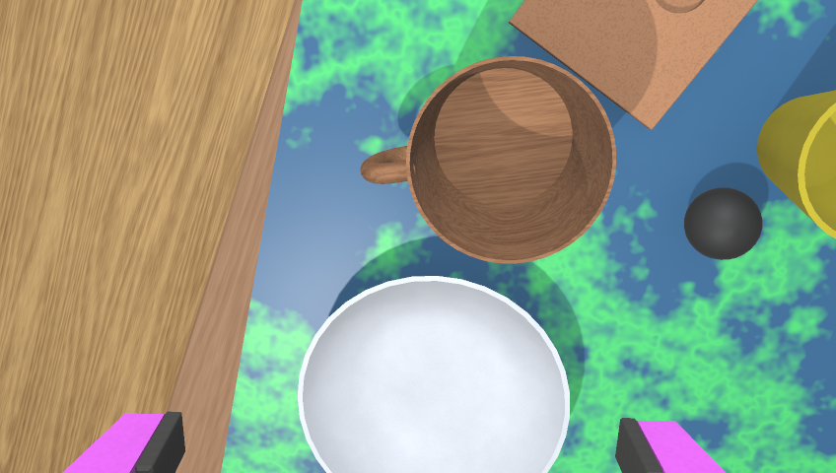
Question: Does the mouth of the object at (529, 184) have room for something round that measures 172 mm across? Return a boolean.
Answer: false

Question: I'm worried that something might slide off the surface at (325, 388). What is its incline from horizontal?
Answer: ~46 deg

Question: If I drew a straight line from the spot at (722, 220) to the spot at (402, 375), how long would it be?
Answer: ~208 mm

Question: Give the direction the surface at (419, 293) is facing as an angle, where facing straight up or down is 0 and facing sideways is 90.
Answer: ~45 deg

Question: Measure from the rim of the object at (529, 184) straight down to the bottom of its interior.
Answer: ~96 mm

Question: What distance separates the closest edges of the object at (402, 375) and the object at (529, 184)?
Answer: ~34 mm

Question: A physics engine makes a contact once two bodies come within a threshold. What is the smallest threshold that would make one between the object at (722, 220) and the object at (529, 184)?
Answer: ~66 mm

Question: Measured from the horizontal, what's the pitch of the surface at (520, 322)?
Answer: ~53 deg

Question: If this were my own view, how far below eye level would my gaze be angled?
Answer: ~75 deg

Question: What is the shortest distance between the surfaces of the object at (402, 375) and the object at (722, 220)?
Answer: ~94 mm

